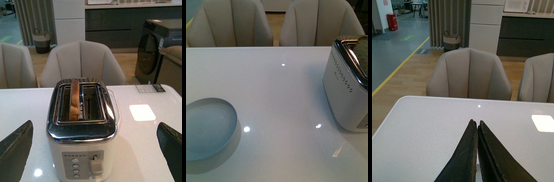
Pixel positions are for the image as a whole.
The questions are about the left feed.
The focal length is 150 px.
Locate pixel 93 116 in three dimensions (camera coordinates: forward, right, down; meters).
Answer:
(0.458, 0.007, 0.076)

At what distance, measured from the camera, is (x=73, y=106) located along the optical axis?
0.340 meters

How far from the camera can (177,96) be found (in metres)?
0.755

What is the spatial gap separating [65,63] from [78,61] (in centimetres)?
8.5

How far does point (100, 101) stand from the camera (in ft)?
1.264

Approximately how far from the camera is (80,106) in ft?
1.174

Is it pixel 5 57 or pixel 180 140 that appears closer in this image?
pixel 180 140

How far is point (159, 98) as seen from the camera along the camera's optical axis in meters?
0.732

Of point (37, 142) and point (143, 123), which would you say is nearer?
point (37, 142)

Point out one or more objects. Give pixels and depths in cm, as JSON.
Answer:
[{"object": "bread", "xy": [74, 100], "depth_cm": 34.1}, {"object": "toaster", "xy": [82, 151], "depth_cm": 28.9}, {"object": "small label", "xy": [149, 87], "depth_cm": 80.5}]

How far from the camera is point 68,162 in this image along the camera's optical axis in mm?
304

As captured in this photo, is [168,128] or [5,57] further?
[5,57]

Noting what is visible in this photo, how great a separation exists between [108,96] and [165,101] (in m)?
0.432

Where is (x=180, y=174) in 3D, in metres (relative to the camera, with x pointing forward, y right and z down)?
(0.082, 0.048, 0.045)

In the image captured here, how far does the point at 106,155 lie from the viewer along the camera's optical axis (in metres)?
0.309

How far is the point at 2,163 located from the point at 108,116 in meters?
0.281

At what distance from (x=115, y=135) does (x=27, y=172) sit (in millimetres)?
286

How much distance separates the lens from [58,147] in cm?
28.3
